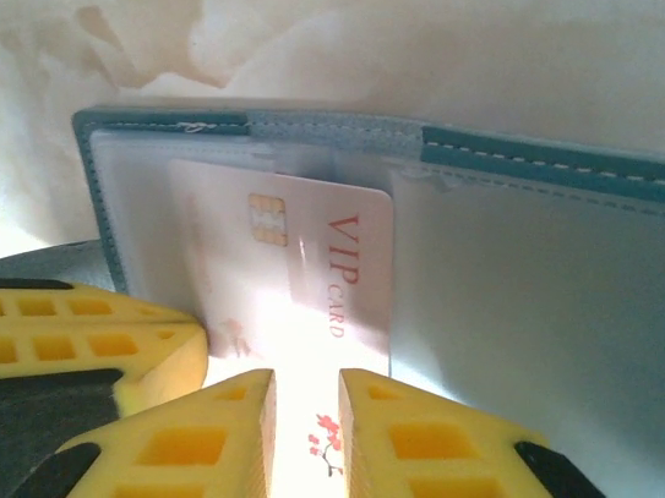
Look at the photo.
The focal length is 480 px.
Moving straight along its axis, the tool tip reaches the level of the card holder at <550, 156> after 0.7 cm.
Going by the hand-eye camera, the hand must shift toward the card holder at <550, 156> up.
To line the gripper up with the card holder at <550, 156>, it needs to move 4.0 cm to the right.
